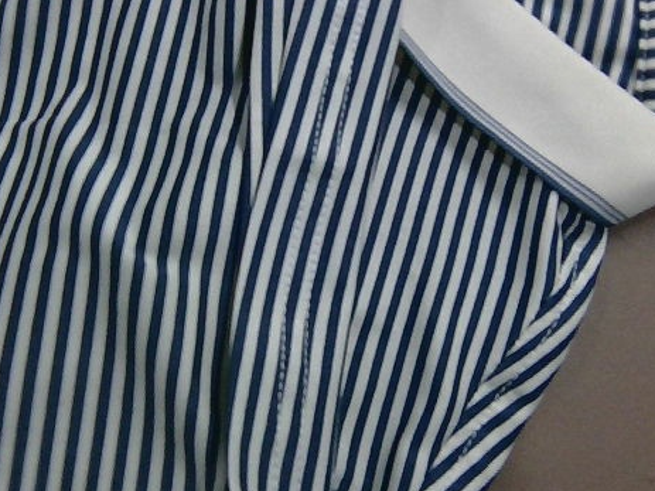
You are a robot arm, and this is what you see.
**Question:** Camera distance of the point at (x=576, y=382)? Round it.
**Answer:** 20 centimetres

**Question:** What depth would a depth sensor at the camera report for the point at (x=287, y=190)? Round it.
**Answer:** 19 centimetres

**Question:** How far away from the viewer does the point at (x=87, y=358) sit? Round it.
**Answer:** 18 centimetres

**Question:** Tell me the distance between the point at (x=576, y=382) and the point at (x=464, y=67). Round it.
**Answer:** 10 centimetres

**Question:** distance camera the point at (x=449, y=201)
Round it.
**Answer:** 20 centimetres

